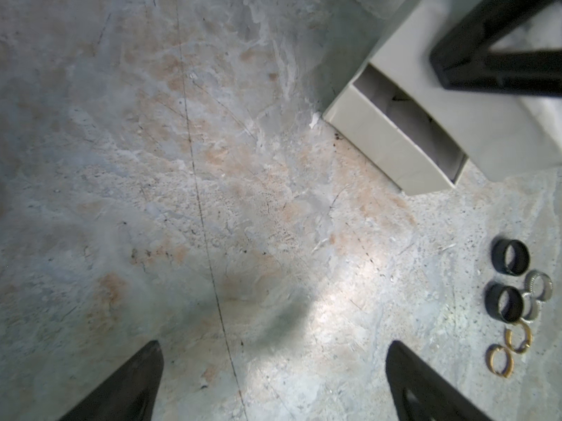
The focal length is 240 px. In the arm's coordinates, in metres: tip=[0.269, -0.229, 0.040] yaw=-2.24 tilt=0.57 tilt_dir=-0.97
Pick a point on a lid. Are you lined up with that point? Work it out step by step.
Lid: at (470, 120)
Spot straight below the gripper: (263, 319)
Gap right in the image ≈ 0.074 m
Gap up in the image ≈ 0.084 m
Image right, in the arm's axes = (cos(yaw), sin(yaw)) = (cos(-2.24), sin(-2.24)) = (-0.620, -0.784)
Image up, in the arm's axes = (-sin(yaw), cos(yaw)) = (0.784, -0.620)
Move = gap right · image right + gap up · image up = 0.074 · (-0.620, -0.784) + 0.084 · (0.784, -0.620) = (0.020, -0.110) m
Target = tip + move = (0.269, -0.229) + (0.020, -0.110) = (0.289, -0.339) m
Distance to move = √(0.020² + (-0.110)²) = 0.112 m
Lined up (within 0.02 m)? 0.112 ≥ 0.02, so no
